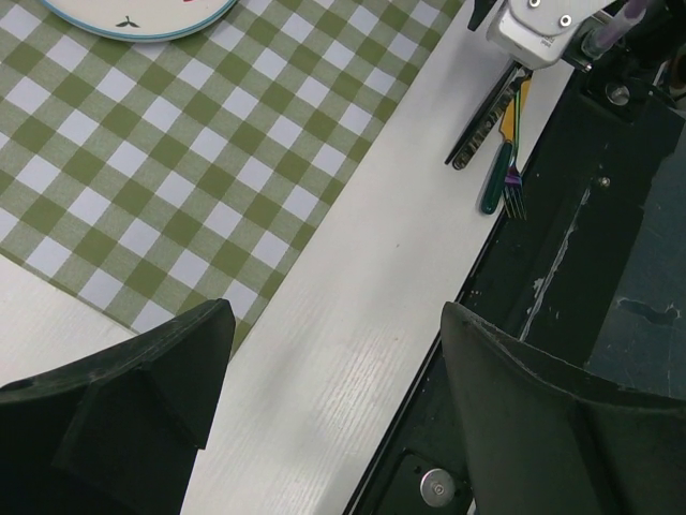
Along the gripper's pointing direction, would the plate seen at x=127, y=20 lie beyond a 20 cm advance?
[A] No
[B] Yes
[B]

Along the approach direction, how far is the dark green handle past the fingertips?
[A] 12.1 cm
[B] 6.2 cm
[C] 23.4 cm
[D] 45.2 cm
[C]

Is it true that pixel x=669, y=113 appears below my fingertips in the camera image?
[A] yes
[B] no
[B]

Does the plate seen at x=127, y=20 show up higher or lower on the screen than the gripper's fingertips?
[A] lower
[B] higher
[B]

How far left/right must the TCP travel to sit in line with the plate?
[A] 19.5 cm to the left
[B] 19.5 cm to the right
[A]

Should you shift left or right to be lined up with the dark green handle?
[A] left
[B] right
[B]

